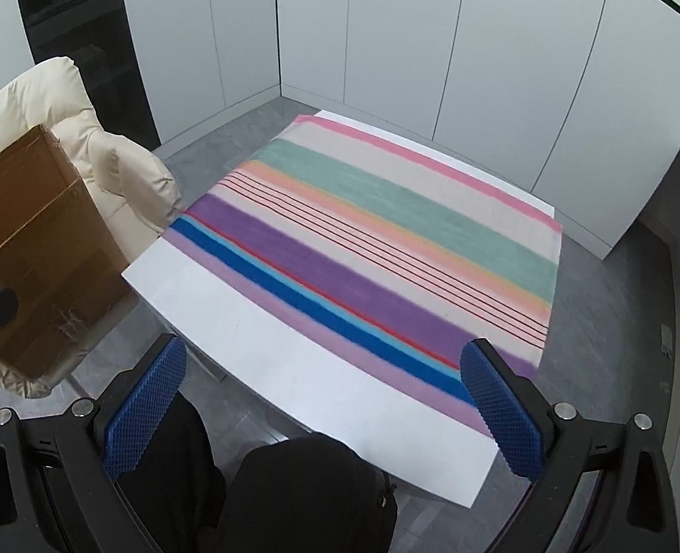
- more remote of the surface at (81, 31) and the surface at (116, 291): the surface at (81, 31)
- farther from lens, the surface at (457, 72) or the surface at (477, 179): the surface at (457, 72)
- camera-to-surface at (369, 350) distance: 37.9 cm
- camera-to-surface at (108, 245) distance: 36.7 cm
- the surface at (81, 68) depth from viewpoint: 69.3 cm
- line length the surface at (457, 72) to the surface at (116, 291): 122.7 cm
